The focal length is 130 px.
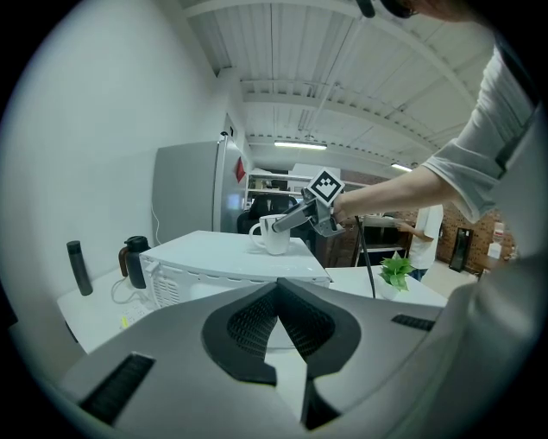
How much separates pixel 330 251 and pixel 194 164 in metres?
1.212

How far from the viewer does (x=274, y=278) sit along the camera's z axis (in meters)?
0.237

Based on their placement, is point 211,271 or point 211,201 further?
point 211,201

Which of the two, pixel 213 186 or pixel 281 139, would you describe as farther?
pixel 281 139

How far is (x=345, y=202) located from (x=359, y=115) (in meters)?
2.451

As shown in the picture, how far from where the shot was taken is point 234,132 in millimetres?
1513

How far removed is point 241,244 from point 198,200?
46.8cm

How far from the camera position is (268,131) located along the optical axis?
2.821 metres

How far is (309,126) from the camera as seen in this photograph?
2.435 metres

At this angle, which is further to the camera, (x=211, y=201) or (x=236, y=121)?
(x=236, y=121)

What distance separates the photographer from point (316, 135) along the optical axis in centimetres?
276.3

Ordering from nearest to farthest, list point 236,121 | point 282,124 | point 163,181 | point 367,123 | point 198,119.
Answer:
point 163,181, point 198,119, point 236,121, point 367,123, point 282,124

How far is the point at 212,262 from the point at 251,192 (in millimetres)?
3397

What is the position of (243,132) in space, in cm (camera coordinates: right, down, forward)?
(-50.9, -145.6, 192.3)

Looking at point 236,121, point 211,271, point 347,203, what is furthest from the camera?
point 236,121

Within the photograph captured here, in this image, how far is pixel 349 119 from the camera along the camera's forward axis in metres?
1.925

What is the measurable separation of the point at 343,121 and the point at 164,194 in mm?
3052

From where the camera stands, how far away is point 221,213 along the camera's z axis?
698 mm

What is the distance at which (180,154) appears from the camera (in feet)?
2.157

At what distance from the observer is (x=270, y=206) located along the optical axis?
0.890m

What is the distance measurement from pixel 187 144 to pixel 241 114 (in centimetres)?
149.3

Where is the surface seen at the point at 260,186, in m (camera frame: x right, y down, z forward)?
(-0.348, -0.838, 3.212)

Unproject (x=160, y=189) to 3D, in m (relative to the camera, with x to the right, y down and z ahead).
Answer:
(-0.746, -0.195, 0.686)
